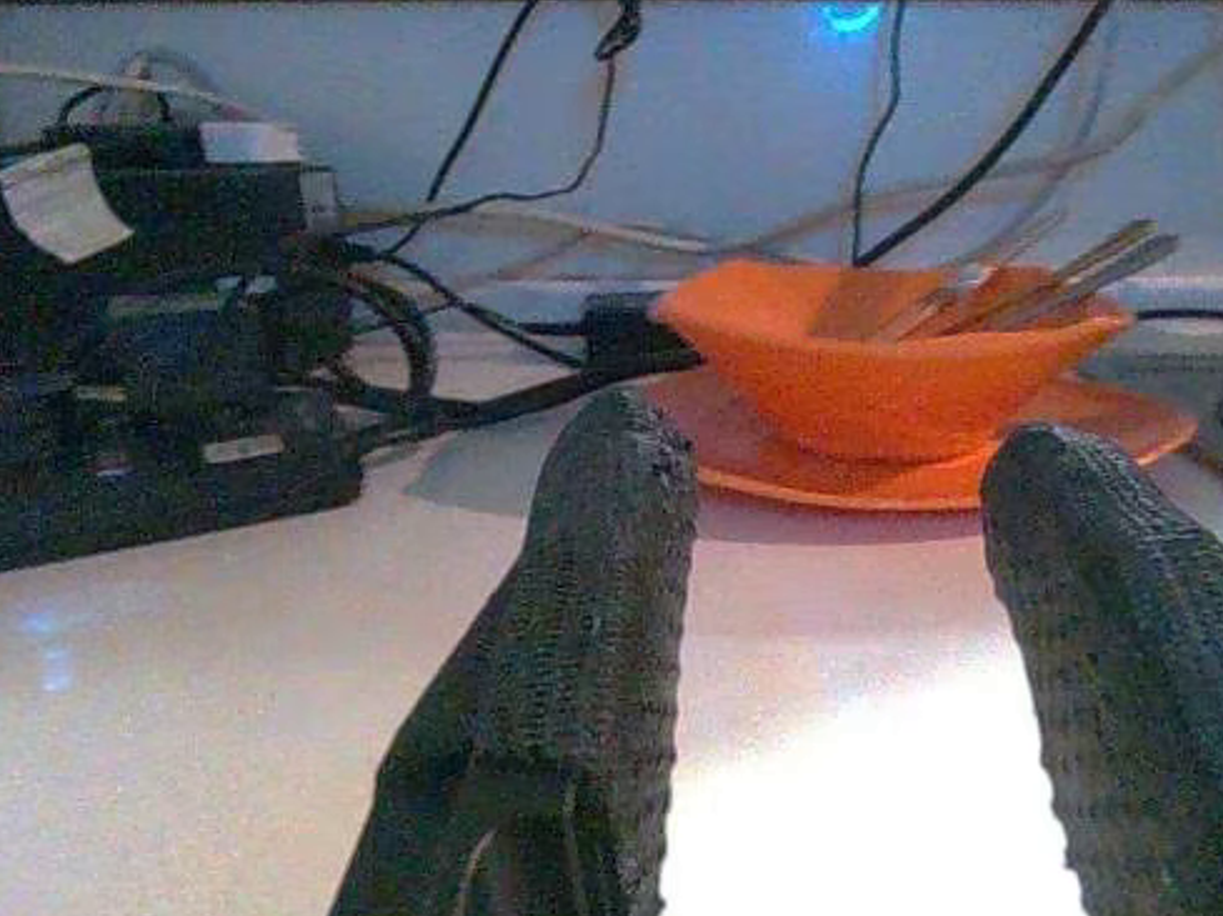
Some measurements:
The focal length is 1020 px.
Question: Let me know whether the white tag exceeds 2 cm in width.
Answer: yes

